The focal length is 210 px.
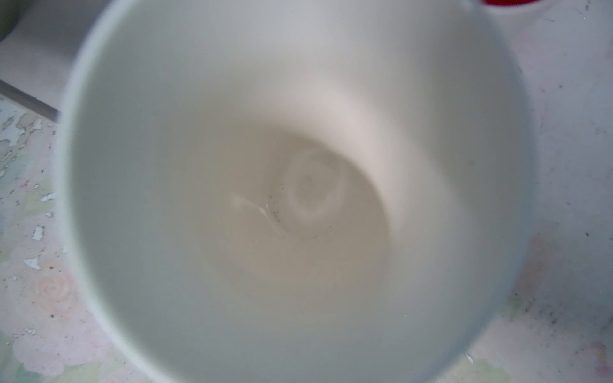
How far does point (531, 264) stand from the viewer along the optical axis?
17.8cm

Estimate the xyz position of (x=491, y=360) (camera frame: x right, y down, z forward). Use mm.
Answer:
(148, 124, 178)

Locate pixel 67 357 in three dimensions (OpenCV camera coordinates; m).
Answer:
(-0.211, 0.127, 0.186)

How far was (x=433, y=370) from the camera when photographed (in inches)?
2.14

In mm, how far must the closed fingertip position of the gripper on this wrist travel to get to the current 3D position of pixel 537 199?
212

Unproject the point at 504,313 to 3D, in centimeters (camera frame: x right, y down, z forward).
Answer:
(15.9, 8.8, 17.8)

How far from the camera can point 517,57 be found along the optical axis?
0.18 metres

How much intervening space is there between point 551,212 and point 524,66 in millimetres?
116

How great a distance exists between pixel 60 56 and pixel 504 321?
1.423ft

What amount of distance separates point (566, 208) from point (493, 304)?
204 millimetres

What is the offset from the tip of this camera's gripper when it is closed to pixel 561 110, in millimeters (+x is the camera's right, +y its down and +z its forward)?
(207, -121, 84)

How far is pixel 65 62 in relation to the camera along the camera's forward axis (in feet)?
0.62

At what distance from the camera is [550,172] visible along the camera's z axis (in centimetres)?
17.8

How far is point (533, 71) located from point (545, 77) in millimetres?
10

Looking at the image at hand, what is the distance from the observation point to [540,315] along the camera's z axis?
17.7 centimetres

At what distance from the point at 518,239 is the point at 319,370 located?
0.215ft

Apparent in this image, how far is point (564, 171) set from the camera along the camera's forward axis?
17.8 centimetres

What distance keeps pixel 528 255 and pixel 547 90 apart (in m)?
0.13

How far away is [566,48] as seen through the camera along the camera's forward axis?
179 millimetres

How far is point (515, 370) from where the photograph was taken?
0.18m
